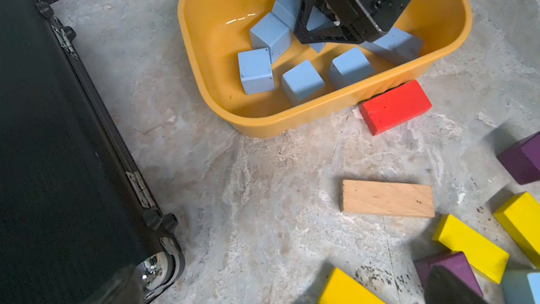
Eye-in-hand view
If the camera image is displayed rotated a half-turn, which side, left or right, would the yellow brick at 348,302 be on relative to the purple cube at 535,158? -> Right.
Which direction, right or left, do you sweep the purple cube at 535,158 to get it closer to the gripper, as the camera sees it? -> Left.
